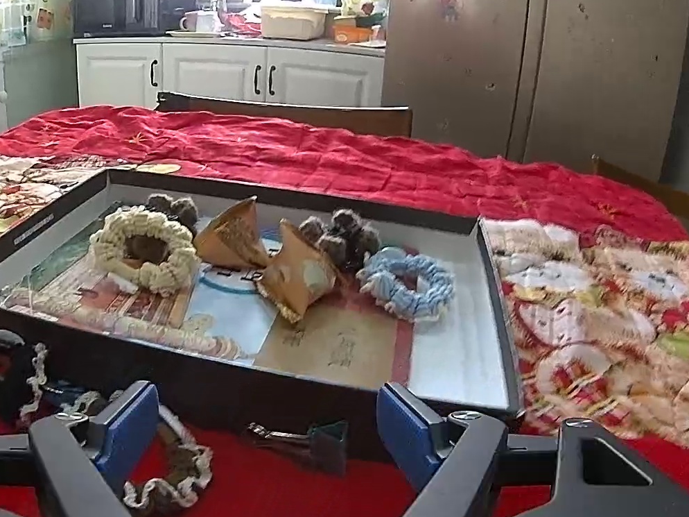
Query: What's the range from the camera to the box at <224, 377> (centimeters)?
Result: Its depth is about 22.2 cm.
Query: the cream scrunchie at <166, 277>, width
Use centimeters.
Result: It measures about 6.8 cm.
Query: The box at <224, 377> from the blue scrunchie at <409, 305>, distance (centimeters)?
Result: Roughly 13.9 cm in a straight line.
